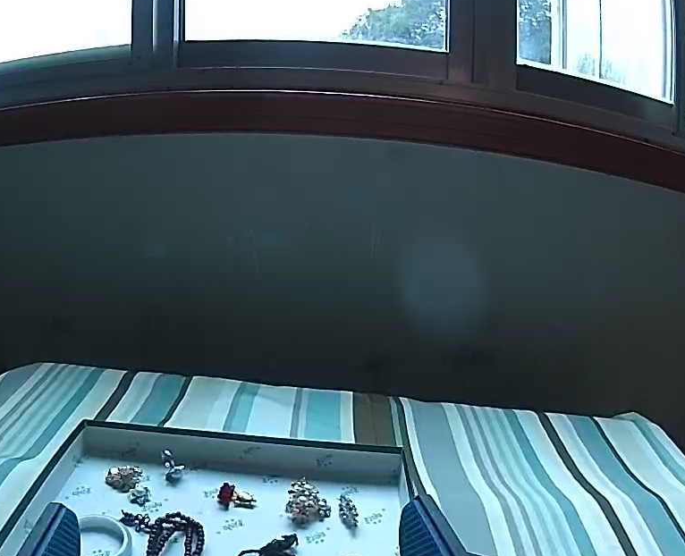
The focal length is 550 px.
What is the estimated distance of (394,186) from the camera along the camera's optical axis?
879 mm

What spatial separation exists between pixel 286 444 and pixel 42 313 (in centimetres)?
65.9

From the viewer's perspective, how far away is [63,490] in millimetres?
435

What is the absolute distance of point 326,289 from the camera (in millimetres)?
922

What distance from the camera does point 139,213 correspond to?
0.877 m

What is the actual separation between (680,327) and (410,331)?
0.574m

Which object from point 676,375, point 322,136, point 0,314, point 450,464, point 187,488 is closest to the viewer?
point 187,488

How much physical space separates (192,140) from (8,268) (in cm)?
43.2

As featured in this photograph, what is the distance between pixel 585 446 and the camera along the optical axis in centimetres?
64.2

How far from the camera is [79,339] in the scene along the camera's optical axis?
36.75 inches

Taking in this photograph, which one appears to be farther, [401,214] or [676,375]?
[676,375]

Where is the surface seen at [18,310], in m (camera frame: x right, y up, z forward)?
(-0.613, -0.045, 0.912)

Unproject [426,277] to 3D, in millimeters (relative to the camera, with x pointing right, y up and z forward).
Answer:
(142, 3, 922)

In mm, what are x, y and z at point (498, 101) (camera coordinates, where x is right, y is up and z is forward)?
(282, 316, 910)

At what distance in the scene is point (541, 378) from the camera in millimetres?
978

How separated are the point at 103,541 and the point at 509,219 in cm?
77.2

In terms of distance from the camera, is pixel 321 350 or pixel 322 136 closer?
pixel 322 136

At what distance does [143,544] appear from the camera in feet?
1.274

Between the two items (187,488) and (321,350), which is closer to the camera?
(187,488)

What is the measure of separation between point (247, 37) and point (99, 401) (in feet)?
2.308

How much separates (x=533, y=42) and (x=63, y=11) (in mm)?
905

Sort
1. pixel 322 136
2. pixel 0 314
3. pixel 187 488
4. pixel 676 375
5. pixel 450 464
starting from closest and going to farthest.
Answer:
pixel 187 488 → pixel 450 464 → pixel 322 136 → pixel 0 314 → pixel 676 375

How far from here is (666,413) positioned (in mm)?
1008
